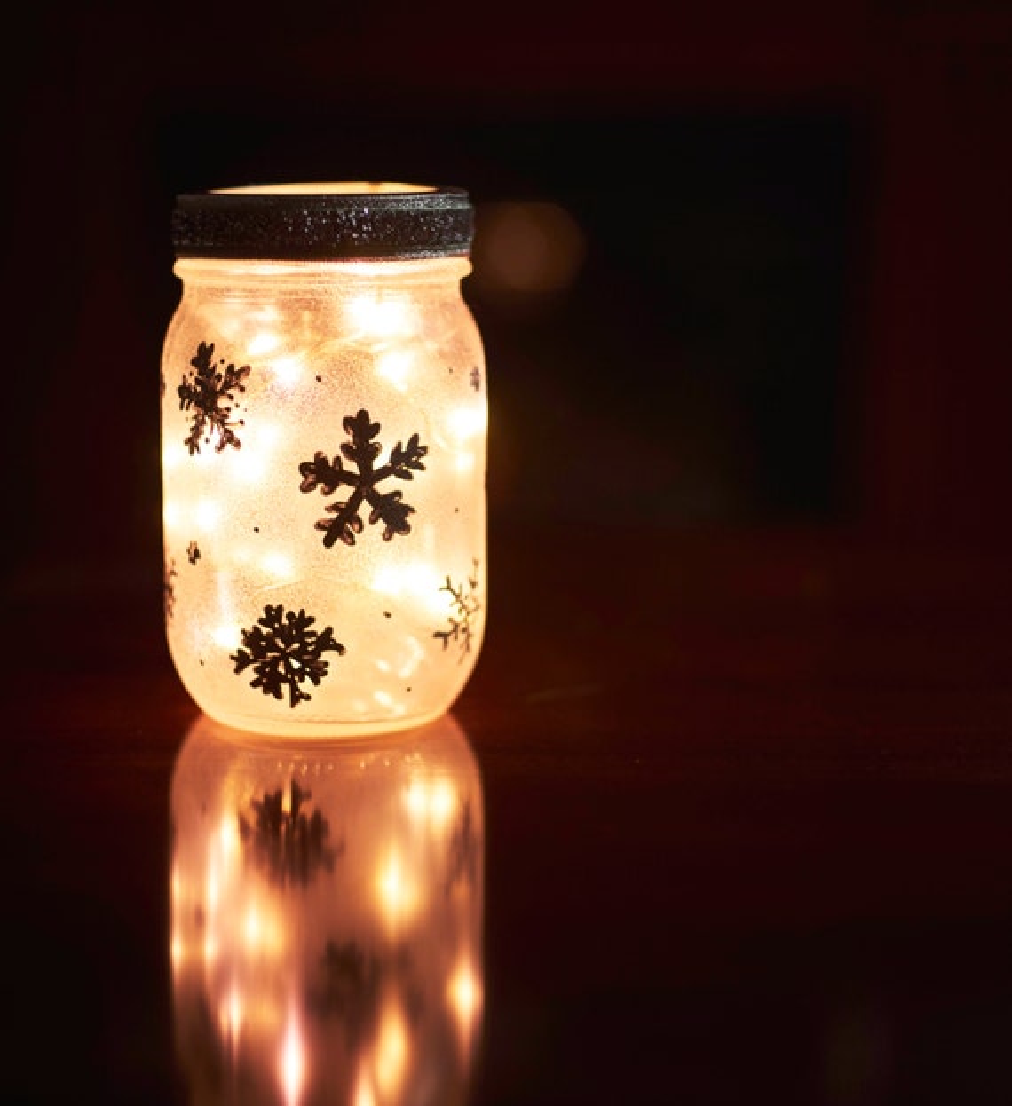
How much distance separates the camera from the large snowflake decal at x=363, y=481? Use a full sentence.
The large snowflake decal at x=363, y=481 sits 679 millimeters from the camera.
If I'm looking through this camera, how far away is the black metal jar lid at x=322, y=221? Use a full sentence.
From the viewpoint of this photo, the black metal jar lid at x=322, y=221 is 663 millimeters away.
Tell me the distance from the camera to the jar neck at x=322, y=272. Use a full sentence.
From the lens, the jar neck at x=322, y=272 is about 671 millimeters away.
